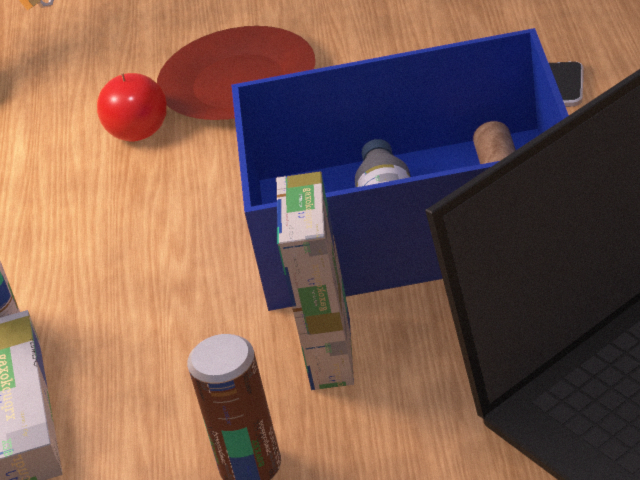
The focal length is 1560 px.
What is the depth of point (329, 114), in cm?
154.4
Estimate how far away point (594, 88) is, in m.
1.623
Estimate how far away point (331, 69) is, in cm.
151.0
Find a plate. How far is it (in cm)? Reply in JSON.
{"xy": [227, 63], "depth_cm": 175.7}
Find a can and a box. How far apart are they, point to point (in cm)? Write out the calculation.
Can: pixel (234, 408), depth ≈ 121.5 cm
Box: pixel (314, 280), depth ≈ 127.2 cm
Gap in the image plane ≈ 11.7 cm
Depth gap = 127.2 − 121.5 = 5.7 cm
Total distance = √(gap in the image plane² + depth gap²) = √(11.7² + 5.7²) = 13.0 cm
